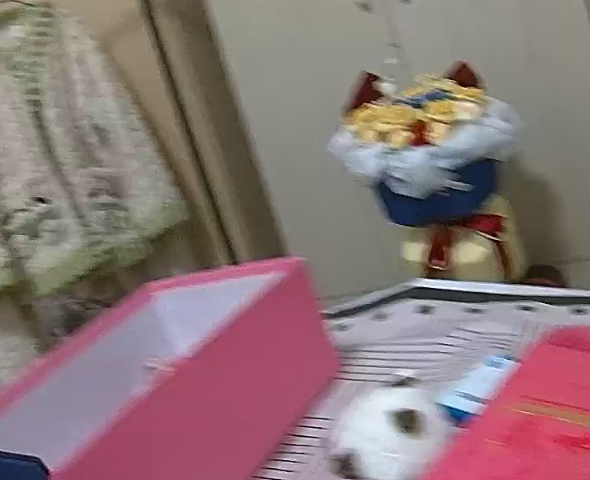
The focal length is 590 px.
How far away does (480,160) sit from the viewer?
843 mm

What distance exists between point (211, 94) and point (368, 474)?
48.87 inches

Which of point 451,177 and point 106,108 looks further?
point 106,108

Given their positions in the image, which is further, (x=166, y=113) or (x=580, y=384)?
(x=166, y=113)

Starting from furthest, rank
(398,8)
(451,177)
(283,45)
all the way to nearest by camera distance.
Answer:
1. (283,45)
2. (398,8)
3. (451,177)

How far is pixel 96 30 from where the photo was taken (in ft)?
4.74

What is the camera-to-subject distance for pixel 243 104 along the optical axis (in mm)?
1224

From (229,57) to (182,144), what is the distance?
1.033 feet

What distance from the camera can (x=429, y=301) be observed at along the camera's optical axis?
24.90 inches

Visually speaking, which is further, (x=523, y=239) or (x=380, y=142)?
(x=523, y=239)

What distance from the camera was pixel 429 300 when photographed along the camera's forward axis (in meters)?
0.64

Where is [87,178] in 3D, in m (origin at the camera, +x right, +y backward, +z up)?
(-0.465, -1.285, 0.152)

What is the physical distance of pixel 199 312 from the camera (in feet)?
1.96

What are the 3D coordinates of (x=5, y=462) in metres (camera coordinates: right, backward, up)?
(-0.120, -0.209, -0.082)

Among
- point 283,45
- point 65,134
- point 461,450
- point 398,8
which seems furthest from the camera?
point 65,134

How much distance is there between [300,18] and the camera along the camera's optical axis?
1117 millimetres

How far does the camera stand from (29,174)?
1161 mm

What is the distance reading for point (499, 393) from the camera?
35.6 centimetres

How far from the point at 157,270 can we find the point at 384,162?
2.596ft

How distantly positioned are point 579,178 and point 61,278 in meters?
1.02

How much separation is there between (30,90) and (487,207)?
3.205 ft

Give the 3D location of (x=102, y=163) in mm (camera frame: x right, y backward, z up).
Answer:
(-443, -1329, 190)

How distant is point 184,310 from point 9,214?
71.2cm
